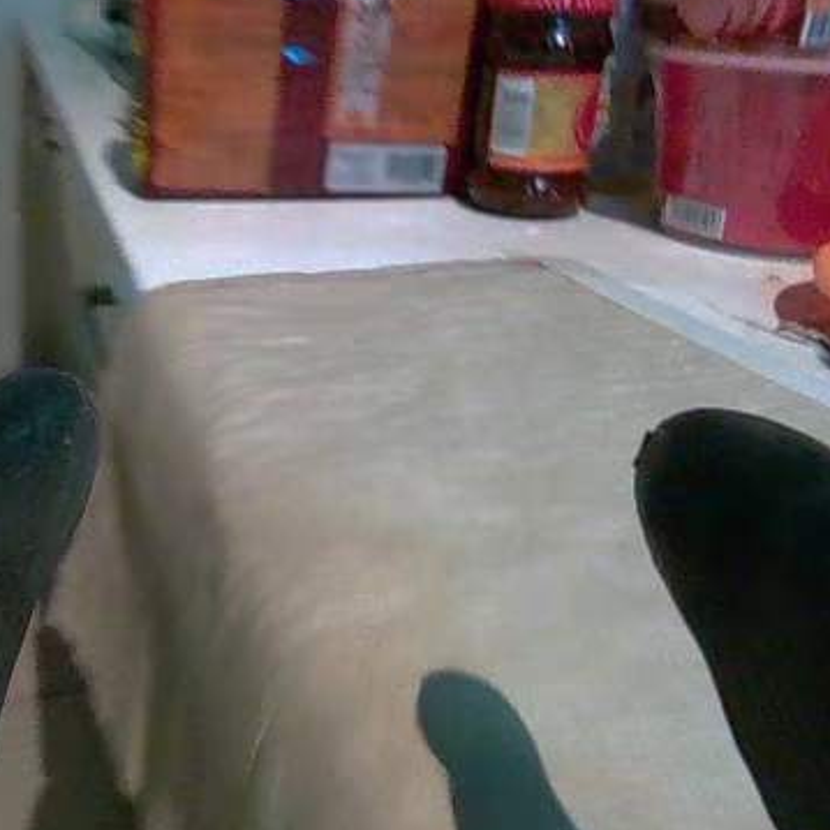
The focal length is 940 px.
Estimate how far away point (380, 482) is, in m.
0.215
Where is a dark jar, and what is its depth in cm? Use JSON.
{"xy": [549, 40], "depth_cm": 42.2}
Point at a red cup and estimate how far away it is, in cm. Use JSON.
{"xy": [791, 151], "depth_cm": 39.3}
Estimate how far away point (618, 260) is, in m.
0.399
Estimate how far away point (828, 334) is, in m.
0.318
